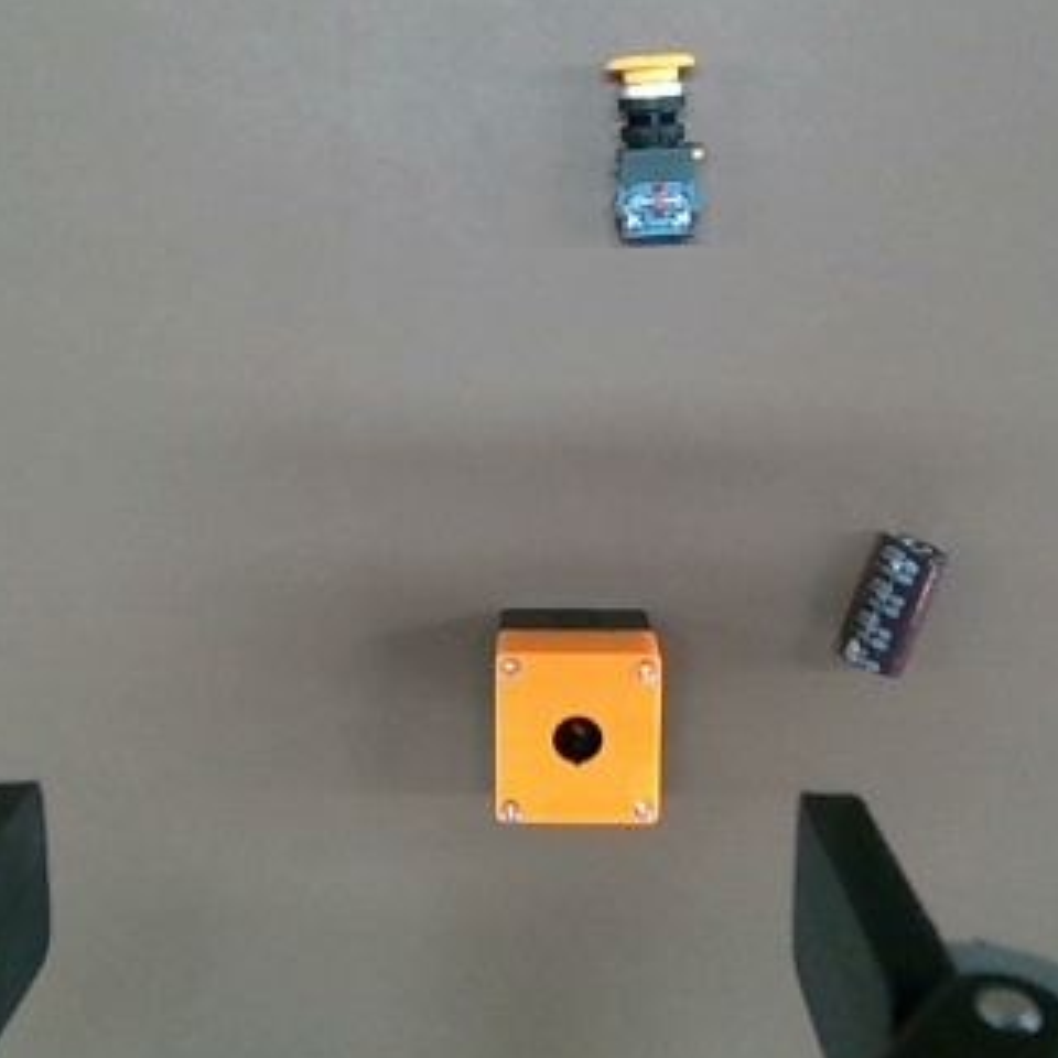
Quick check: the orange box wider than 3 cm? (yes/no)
Yes

